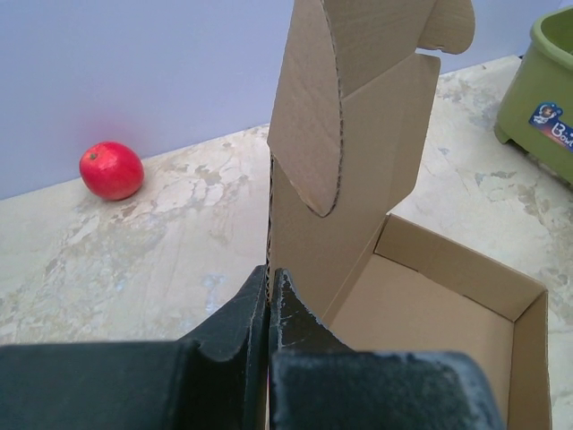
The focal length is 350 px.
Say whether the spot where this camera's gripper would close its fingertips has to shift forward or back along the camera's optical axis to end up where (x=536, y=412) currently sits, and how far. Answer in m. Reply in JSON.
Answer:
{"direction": "forward", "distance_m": 0.149}

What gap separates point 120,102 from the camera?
1.536ft

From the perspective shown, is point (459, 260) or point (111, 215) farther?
point (111, 215)

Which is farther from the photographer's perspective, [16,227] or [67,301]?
[16,227]

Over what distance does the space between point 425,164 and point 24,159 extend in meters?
0.58

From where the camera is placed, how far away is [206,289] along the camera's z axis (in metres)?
0.42

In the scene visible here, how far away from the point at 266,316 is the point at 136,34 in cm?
44.3

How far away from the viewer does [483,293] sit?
391 mm

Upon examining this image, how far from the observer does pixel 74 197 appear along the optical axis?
0.50 meters

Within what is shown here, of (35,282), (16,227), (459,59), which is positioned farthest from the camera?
(459,59)

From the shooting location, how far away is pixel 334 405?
3.0 centimetres

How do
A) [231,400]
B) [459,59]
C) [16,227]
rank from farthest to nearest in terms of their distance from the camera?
[459,59], [16,227], [231,400]

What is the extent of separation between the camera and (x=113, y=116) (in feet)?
1.57

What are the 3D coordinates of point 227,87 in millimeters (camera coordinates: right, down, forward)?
(-96, -195, 520)

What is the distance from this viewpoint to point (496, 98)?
2.139 feet

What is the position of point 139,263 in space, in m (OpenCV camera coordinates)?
(-0.194, 0.058, 0.439)

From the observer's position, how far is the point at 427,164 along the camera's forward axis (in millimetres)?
548

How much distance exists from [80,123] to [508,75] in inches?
30.51

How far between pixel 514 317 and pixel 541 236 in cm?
15.1

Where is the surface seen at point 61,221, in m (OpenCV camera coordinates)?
(-0.318, 0.005, 0.475)

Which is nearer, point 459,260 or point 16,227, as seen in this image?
point 459,260

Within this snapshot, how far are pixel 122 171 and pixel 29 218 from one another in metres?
0.15

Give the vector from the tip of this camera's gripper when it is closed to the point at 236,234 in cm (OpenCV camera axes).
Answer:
(-6.6, -0.3, 31.9)

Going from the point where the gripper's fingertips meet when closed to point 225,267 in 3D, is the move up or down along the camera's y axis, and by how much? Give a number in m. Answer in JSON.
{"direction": "down", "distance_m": 0.038}

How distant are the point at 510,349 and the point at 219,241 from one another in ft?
1.19

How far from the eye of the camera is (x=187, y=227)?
47.3 cm

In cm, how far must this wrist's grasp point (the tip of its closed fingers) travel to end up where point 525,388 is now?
32.0
